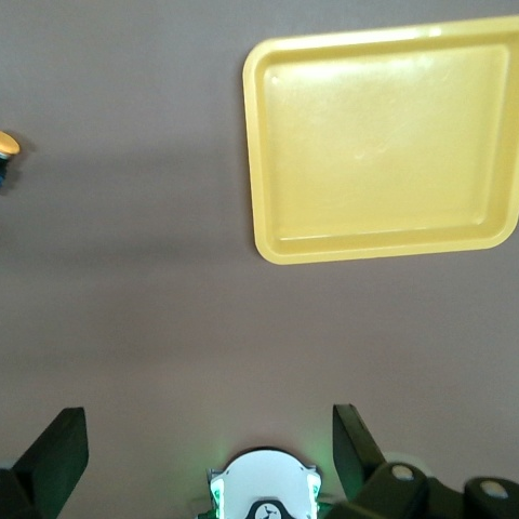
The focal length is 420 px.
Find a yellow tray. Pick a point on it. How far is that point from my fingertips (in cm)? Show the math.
Where the fingertips would meet: pixel (210, 413), depth ≈ 16.4 cm
Yellow tray: pixel (390, 134), depth ≈ 51.1 cm
Ahead = object depth - fingertip depth = 51.1 - 16.4 = 34.7 cm
Right of the fingertips ≈ 19.8 cm
Down from the fingertips ≈ -21.5 cm
Straight-line distance = √(ahead² + right² + down²) = √(34.7² + 19.8² + (-21.5)²) = 45.4 cm
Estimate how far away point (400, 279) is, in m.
0.583
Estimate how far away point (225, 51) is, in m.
0.474
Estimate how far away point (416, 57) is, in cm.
47.9
